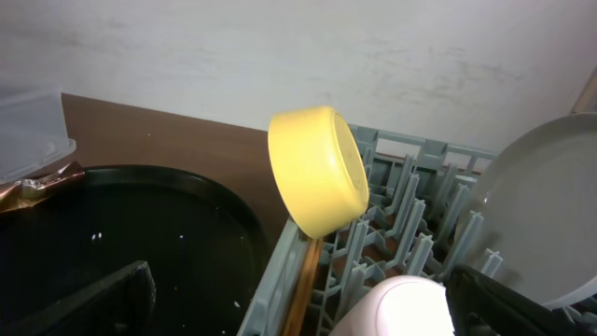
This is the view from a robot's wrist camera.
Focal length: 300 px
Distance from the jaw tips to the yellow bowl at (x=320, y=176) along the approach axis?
0.110m.

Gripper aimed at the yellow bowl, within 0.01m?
No.

